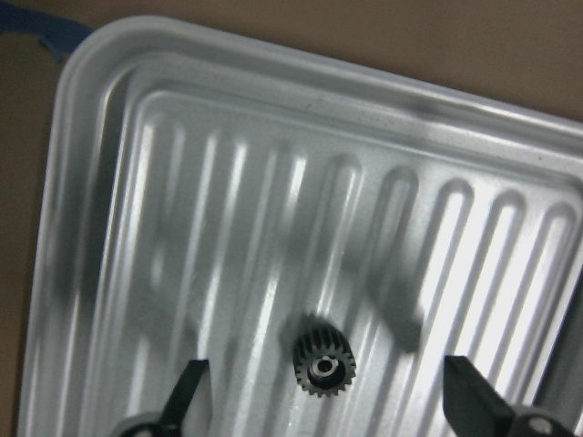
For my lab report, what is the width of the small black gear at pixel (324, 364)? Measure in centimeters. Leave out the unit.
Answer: 2.1
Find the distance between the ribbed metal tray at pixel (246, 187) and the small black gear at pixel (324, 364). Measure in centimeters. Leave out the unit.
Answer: 6.9
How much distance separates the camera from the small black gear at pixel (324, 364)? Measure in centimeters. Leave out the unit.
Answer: 15.1
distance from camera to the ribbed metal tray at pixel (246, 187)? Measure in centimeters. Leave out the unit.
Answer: 14.4
